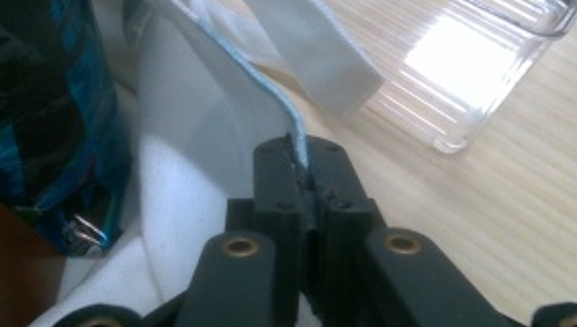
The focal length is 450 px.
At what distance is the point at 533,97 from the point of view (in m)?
0.247

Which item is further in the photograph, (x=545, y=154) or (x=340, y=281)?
(x=545, y=154)

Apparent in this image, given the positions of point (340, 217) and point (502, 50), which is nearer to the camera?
point (340, 217)

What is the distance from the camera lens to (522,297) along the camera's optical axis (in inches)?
7.47

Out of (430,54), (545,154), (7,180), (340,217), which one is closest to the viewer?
(340,217)

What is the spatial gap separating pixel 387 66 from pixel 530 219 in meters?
0.103

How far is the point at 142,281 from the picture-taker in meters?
0.172

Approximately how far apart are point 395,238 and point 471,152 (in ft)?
0.544

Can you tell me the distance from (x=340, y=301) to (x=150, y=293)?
4.41 inches

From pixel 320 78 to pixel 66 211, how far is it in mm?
118

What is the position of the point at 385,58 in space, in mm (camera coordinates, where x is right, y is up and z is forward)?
(53, 59, 250)

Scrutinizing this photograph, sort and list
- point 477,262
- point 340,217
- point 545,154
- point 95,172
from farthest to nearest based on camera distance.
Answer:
point 545,154
point 477,262
point 95,172
point 340,217

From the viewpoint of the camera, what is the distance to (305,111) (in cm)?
22.7

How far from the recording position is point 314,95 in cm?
21.1

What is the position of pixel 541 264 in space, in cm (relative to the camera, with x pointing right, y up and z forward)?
(10.6, -4.3, 19.8)

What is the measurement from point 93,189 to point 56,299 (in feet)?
0.150

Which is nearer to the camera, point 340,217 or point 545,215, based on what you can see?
point 340,217

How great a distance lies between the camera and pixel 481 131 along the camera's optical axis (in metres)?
0.230

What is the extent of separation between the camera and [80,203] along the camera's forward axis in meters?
0.164

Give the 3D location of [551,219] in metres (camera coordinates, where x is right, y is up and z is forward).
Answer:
(0.117, -0.025, 0.209)

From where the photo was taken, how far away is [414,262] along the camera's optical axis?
0.225ft

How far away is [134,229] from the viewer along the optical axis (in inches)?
7.09

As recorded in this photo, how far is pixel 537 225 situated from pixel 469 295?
0.169m
